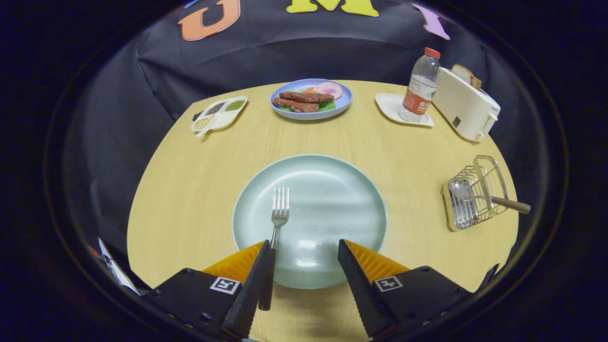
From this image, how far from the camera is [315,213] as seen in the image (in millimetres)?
214

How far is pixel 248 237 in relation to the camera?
0.195 metres

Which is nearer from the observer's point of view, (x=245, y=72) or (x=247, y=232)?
(x=247, y=232)

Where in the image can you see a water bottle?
(420, 88)

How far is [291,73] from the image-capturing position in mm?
534

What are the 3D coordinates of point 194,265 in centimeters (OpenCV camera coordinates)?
(-18.5, 17.9, 17.3)

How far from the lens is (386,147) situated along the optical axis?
0.279 metres

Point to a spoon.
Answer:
(501, 202)

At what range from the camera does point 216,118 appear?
1.233 ft

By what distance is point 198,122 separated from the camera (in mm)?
379

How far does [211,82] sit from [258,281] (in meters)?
0.814

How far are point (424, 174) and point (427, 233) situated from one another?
0.400 ft

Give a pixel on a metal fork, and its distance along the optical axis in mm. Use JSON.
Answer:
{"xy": [279, 215], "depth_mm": 215}

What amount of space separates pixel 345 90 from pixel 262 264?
44.8 cm

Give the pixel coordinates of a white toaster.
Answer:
(466, 106)

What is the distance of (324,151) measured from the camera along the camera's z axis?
0.945 ft

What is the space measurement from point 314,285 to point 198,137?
453 millimetres

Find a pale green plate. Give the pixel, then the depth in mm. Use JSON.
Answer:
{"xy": [329, 191], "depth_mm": 231}

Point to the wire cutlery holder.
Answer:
[472,196]

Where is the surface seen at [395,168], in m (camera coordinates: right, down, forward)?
(0.159, -0.005, 0.248)

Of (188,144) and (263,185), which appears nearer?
(263,185)

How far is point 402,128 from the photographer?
303mm

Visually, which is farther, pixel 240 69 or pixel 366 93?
pixel 240 69
